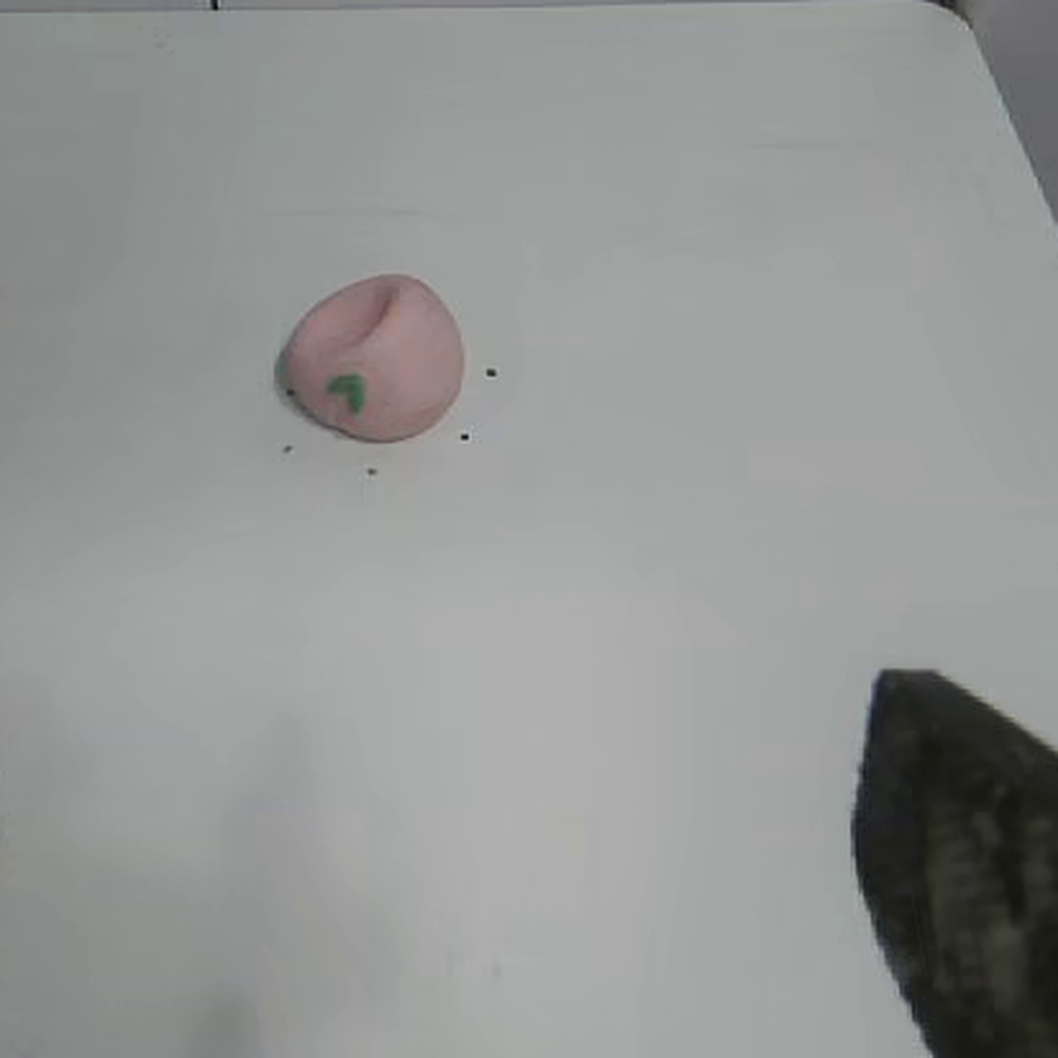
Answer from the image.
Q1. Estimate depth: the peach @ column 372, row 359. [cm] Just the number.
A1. 46.4

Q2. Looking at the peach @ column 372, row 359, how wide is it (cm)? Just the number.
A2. 6.3

